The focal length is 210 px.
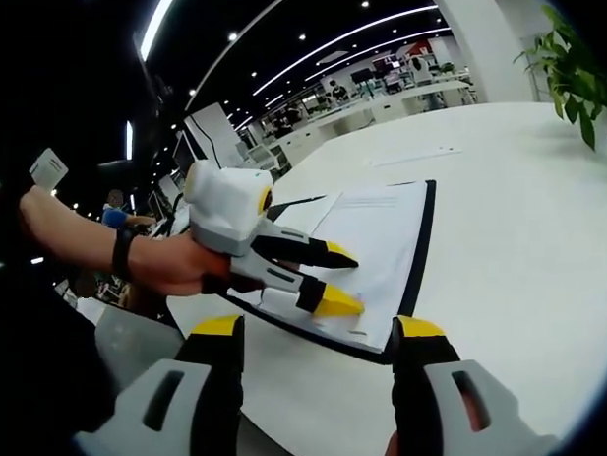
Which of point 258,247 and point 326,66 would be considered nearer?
point 258,247

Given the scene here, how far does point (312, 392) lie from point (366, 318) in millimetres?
93

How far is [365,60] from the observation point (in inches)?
169.08

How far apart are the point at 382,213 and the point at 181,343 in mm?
465

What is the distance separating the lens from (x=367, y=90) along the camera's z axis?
4456 mm

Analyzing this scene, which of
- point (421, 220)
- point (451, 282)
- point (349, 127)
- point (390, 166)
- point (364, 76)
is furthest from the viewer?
point (364, 76)

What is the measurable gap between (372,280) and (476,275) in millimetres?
121

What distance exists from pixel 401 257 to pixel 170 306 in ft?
1.919

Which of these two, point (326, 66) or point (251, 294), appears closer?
point (251, 294)

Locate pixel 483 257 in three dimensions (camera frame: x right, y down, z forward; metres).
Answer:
(0.198, 0.032, 0.165)

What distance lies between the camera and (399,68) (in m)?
3.365

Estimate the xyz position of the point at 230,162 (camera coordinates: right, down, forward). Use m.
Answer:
(-1.608, -1.445, 4.229)

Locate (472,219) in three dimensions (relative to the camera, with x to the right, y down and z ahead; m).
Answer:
(0.226, -0.013, 0.212)

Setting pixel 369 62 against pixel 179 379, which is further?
pixel 369 62

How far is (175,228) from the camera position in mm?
667

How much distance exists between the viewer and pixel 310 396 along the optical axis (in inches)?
5.98

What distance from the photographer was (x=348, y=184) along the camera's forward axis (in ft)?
1.638

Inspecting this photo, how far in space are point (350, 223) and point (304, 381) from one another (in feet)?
0.819

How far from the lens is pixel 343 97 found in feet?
15.796

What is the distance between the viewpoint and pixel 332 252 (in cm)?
24.6

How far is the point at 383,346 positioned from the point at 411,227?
0.167m

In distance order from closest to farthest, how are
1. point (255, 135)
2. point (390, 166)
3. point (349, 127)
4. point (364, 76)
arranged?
point (390, 166), point (349, 127), point (364, 76), point (255, 135)

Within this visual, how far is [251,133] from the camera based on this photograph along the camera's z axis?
5.278m
